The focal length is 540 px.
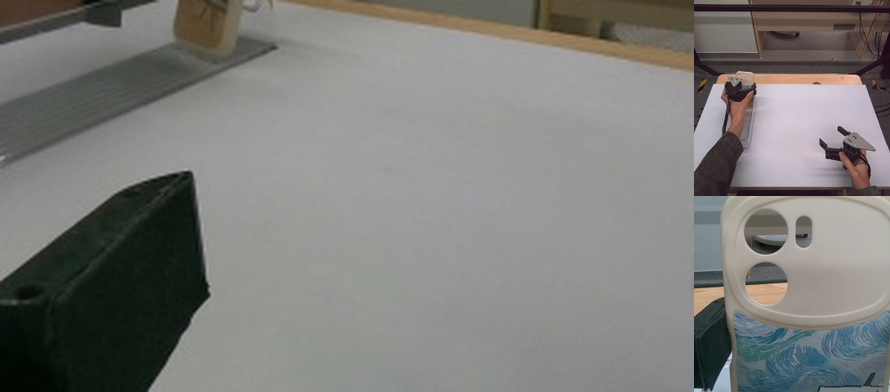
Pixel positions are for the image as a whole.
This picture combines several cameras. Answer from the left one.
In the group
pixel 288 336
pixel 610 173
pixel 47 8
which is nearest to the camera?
pixel 288 336

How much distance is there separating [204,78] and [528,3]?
4.138 ft

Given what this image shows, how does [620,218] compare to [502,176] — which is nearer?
[620,218]

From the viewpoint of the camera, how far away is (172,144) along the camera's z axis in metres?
0.333

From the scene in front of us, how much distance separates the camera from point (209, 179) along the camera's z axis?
29.7cm

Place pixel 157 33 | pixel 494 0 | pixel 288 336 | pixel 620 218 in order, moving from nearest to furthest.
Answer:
pixel 288 336
pixel 620 218
pixel 157 33
pixel 494 0

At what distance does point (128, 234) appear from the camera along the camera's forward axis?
2.92 inches

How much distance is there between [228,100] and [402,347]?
245 mm

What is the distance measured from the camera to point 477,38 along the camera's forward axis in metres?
0.443

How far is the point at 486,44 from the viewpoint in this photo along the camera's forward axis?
43.0 cm

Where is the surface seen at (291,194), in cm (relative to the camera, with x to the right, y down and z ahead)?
(-2.7, -0.1, 27.8)

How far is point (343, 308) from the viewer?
0.693ft

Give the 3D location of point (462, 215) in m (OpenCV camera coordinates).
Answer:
(0.054, 0.009, 0.250)

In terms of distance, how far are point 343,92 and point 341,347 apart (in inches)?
8.61

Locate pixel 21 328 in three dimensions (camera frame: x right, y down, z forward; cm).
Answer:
(-3.4, 1.4, 6.1)

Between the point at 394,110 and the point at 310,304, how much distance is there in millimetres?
169

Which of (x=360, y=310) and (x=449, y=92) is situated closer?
(x=360, y=310)

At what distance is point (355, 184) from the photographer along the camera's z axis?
0.279 meters

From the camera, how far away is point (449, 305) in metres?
0.205

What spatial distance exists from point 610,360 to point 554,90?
217 millimetres

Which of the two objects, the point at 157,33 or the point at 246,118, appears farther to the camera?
the point at 157,33

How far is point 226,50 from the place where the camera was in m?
0.428

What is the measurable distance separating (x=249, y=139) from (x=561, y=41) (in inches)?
12.34
